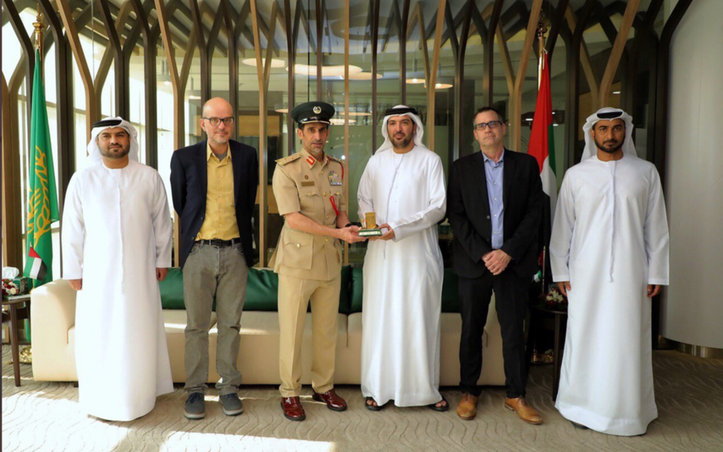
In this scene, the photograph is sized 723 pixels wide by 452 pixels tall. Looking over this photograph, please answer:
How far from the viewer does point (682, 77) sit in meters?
5.41

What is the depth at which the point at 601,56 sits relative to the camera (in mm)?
5781

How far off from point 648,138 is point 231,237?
4.15 metres

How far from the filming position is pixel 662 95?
5.54 meters

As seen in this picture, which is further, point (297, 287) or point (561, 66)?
point (561, 66)

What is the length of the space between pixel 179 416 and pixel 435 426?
1.65 meters

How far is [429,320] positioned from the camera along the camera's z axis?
3.95m

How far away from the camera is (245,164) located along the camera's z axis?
12.7 feet

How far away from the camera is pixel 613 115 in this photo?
3664 millimetres

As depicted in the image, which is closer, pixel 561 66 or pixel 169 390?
pixel 169 390

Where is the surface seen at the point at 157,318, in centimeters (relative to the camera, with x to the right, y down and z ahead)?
(-135, 61, 389)

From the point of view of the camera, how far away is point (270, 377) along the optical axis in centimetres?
431

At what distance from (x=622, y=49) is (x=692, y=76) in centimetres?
78

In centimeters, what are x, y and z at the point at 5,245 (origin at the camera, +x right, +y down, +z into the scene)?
(-347, 19, 571)

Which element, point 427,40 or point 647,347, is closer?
point 647,347

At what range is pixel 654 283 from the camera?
143 inches

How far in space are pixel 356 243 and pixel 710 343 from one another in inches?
133

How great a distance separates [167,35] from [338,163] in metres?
2.45

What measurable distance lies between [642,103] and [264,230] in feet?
12.8

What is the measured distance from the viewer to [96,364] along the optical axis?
369 cm

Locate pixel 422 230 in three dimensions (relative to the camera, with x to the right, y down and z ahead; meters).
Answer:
(0.40, 0.03, 3.87)
